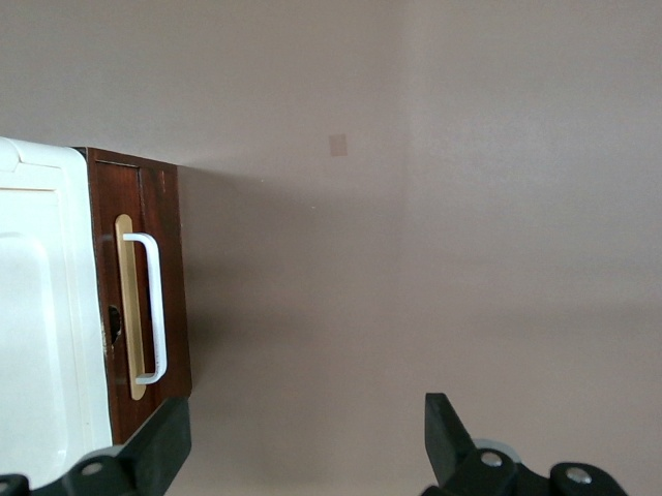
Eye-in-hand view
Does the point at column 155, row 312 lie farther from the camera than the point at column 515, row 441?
No
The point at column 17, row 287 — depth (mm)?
289
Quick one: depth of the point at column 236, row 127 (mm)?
566
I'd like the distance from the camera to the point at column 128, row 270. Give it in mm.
430
